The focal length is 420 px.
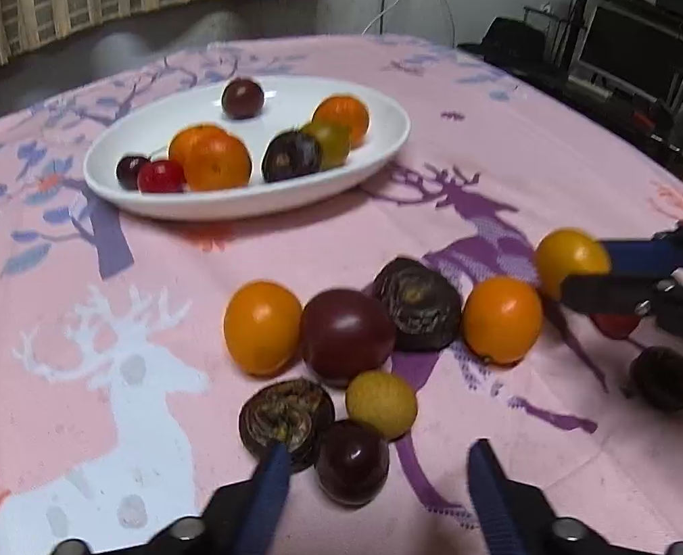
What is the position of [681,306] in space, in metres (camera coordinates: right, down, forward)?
(0.118, 0.005, 0.110)

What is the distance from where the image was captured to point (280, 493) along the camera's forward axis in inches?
4.07

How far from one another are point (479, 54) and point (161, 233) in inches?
48.98

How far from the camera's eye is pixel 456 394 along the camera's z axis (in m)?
0.17

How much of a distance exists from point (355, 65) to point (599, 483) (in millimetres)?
568

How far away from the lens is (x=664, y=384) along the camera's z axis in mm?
153

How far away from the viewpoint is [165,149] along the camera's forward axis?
1.053 ft

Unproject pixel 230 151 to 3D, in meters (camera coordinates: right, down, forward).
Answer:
(-0.066, -0.077, 0.236)

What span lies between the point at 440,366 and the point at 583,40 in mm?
1614

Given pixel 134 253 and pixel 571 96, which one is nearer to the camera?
pixel 134 253

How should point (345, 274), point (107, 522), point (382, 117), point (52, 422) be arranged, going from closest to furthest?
point (107, 522), point (52, 422), point (345, 274), point (382, 117)

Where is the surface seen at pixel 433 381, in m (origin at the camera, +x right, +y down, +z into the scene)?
(0.039, 0.044, 0.172)

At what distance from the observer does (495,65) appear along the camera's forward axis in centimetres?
112.1

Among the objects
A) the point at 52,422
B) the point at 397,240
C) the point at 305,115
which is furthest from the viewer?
the point at 305,115

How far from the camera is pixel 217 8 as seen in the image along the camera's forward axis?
86.7 centimetres

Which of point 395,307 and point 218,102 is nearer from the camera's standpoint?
point 395,307

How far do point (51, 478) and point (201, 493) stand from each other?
0.227 ft

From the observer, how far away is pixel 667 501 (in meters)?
0.12

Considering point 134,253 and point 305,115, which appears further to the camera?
point 305,115

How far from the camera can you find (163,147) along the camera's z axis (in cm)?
32.3

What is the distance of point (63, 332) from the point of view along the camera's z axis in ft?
0.59

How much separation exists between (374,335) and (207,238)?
0.425ft

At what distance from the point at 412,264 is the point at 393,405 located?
0.249ft
